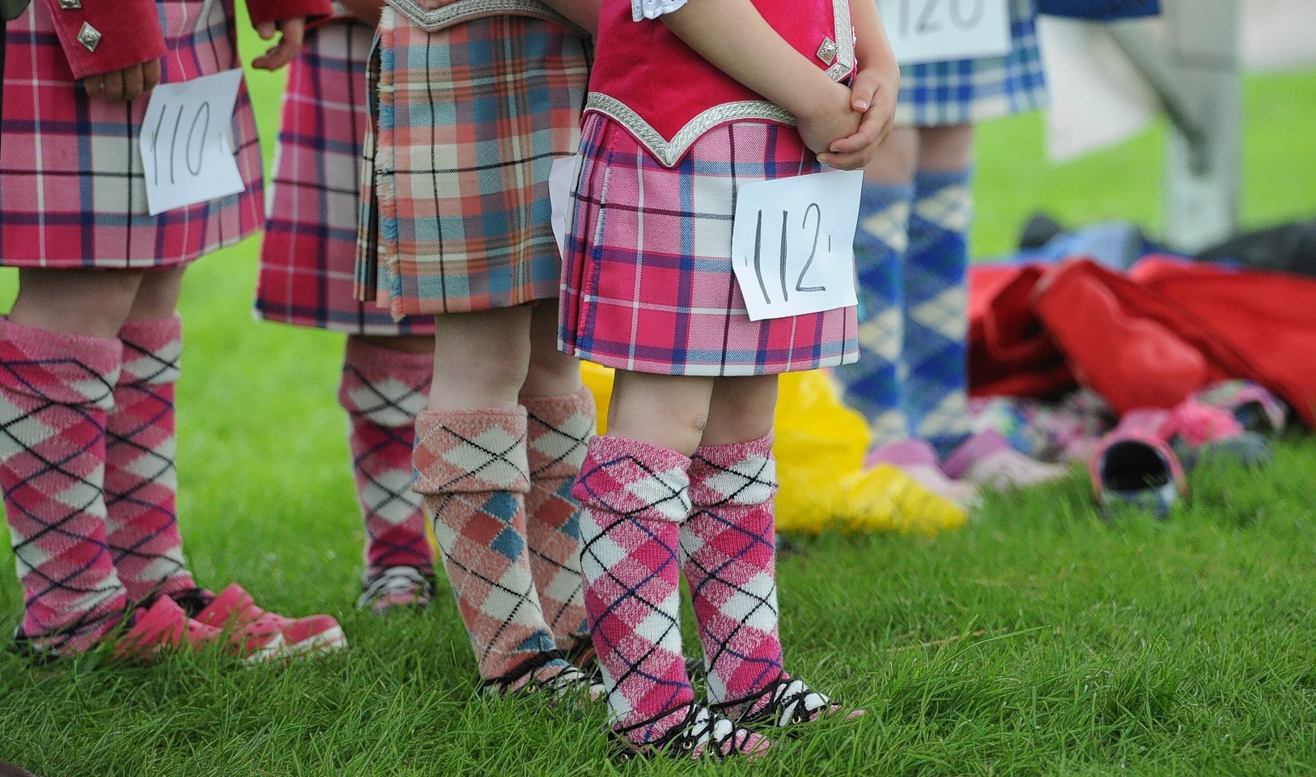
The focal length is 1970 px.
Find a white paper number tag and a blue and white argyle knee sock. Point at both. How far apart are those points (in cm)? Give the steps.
White paper number tag: pixel (796, 244), depth ≈ 158.0 cm
Blue and white argyle knee sock: pixel (936, 308), depth ≈ 252.0 cm
Offset across the image ≈ 24.5 cm
Depth offset = 252.0 - 158.0 = 94.0 cm
Distance = sqrt(offset across the image^2 + depth offset^2) = sqrt(24.5^2 + 94.0^2) = 97.1 cm
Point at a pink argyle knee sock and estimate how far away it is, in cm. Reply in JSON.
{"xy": [634, 579], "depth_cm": 159.3}
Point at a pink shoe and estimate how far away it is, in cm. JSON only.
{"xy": [270, 625], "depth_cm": 187.6}
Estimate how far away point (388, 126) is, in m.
1.671
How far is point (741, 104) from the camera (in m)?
1.555
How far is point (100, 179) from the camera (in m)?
1.761
